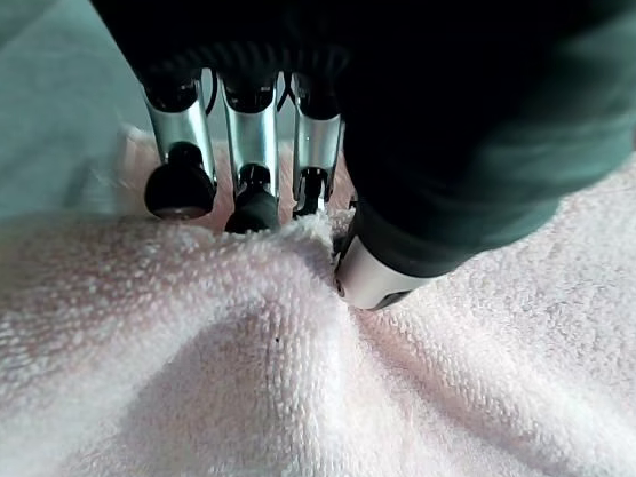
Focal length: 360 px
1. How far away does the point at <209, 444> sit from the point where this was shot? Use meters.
0.111 m
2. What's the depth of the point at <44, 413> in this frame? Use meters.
0.108 m
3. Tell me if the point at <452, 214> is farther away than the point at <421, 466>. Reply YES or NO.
NO
